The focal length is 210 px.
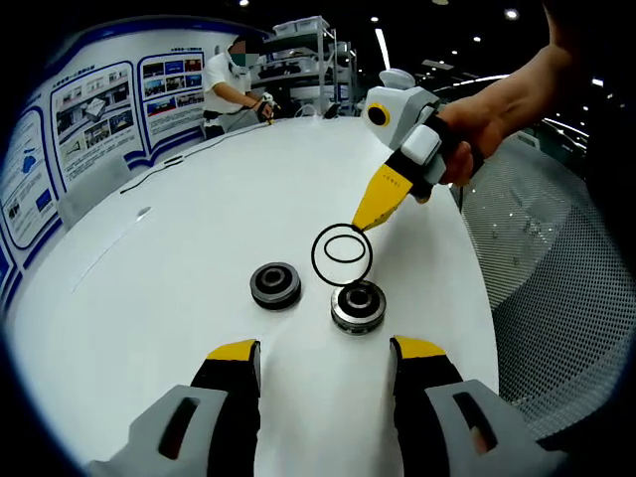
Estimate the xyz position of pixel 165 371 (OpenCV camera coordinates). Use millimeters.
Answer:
(-128, 104, 112)

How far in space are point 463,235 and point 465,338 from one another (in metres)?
0.153

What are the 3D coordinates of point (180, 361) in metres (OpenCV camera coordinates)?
(-0.115, 0.095, 0.122)

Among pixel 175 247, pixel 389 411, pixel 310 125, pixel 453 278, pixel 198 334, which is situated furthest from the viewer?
pixel 310 125

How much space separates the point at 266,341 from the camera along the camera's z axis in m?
0.144

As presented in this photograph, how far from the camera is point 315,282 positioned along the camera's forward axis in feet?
0.620

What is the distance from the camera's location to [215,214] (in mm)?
297

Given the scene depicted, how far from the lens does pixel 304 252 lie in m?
0.220

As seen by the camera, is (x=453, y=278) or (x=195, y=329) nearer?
(x=195, y=329)

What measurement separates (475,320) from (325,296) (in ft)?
0.456

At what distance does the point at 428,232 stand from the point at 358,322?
166mm

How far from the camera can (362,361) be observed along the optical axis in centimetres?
13.0

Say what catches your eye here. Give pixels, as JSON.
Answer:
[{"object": "rubber ring", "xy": [342, 255]}]

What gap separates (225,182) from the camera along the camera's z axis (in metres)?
0.402

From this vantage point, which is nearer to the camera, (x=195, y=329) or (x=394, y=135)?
(x=195, y=329)

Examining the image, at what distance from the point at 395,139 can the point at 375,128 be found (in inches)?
1.00

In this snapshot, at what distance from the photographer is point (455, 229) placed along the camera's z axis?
0.245 m

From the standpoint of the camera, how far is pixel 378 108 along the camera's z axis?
180 mm
